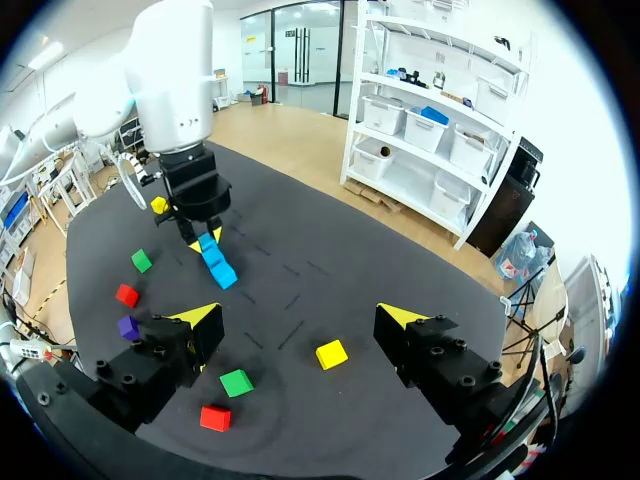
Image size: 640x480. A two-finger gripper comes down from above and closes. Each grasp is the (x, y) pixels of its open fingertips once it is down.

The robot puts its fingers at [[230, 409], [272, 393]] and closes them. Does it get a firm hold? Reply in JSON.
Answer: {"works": false, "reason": "slips"}

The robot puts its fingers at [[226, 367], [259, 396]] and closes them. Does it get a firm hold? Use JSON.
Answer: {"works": true}

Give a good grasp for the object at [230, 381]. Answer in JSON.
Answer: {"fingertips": [[223, 390], [257, 376]]}

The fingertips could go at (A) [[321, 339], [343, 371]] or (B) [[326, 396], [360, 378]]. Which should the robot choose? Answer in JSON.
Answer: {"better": "A", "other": "misses"}

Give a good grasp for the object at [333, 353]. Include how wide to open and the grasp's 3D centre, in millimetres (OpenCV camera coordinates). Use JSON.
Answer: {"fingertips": [[312, 364], [346, 349]], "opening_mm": 53, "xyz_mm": [32, 169, 252]}

